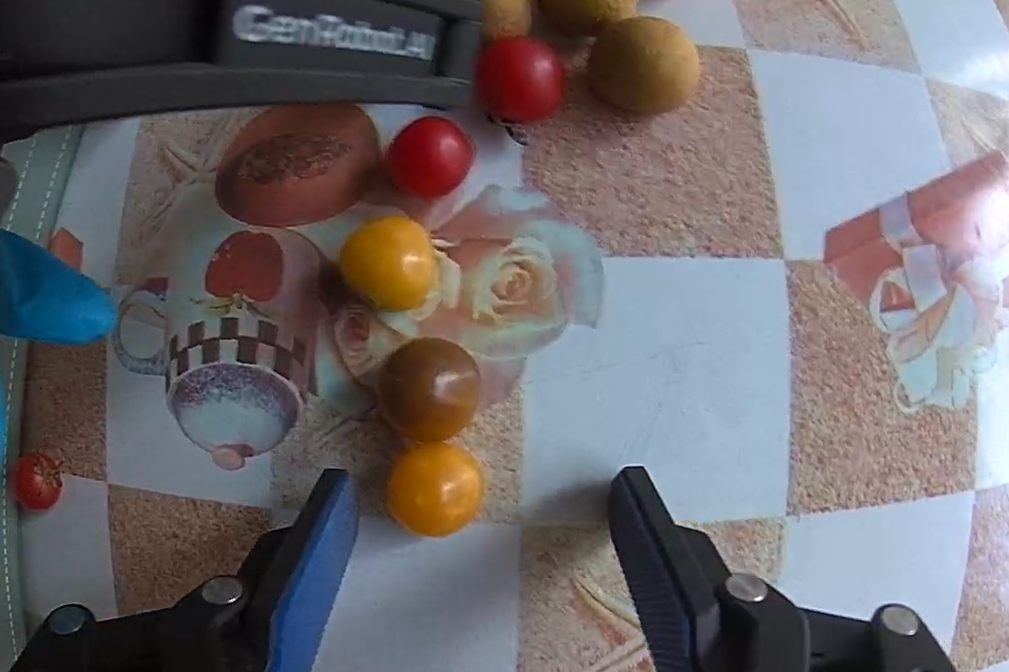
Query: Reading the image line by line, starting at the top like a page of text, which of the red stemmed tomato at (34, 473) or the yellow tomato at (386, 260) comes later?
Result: the red stemmed tomato
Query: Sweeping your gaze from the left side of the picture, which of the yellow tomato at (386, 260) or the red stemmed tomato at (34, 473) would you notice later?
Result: the yellow tomato
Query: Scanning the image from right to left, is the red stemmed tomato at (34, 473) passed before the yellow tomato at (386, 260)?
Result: no
